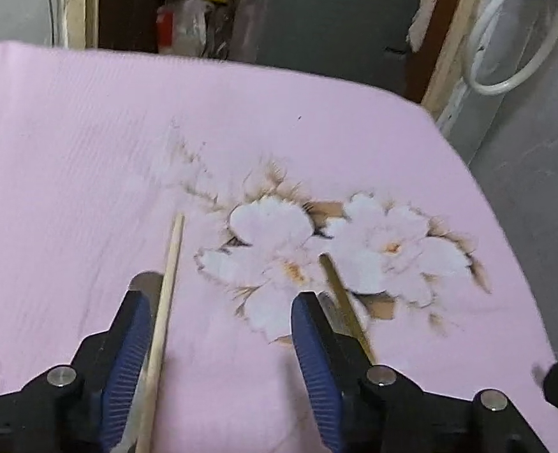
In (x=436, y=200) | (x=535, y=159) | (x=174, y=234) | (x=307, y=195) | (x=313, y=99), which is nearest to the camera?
(x=174, y=234)

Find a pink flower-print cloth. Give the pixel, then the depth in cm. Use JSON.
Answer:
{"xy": [4, 203], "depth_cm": 18.9}

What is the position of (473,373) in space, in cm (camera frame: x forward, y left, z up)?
(18.6, -10.9, -8.0)

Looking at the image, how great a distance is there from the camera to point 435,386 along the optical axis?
0.177 m

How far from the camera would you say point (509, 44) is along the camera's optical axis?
603 millimetres

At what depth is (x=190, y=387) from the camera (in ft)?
0.499

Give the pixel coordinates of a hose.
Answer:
(555, 36)

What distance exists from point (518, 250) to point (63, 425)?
756mm

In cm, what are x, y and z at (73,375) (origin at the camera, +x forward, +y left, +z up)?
(7.3, 4.3, -3.3)

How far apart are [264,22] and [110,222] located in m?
0.882

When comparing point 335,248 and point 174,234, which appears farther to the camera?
point 335,248

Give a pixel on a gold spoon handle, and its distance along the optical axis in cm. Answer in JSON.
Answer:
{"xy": [339, 294], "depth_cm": 20.9}

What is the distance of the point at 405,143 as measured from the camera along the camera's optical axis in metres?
0.336

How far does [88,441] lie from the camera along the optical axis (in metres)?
0.062

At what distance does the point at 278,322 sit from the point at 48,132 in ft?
0.672

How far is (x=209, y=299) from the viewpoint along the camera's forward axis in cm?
18.7

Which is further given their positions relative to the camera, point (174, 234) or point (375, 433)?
point (174, 234)

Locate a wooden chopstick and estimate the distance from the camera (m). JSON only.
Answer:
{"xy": [167, 294], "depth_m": 0.183}

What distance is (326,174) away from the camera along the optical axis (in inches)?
11.09

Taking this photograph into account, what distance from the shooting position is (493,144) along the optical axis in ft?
2.380

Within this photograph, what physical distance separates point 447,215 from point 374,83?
2.973ft
